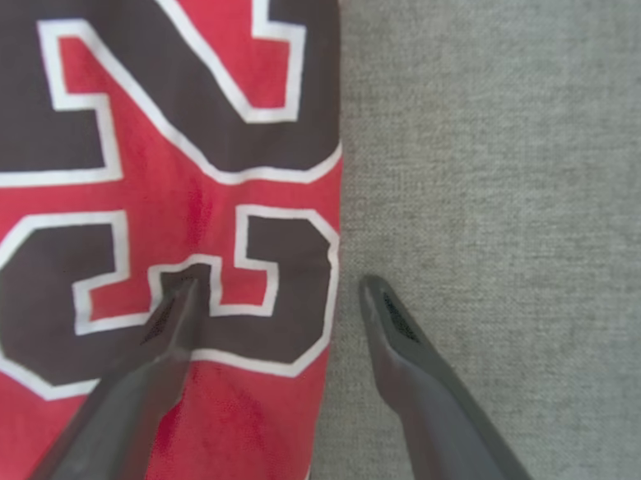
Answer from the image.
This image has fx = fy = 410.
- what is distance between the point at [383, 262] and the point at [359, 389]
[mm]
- 34mm.
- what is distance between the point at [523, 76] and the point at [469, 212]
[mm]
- 31mm.
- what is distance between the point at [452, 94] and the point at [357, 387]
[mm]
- 73mm.
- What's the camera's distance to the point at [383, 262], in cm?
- 9.8cm.
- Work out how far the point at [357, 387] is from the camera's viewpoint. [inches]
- 4.0in.
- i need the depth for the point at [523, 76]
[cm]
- 9.3cm.
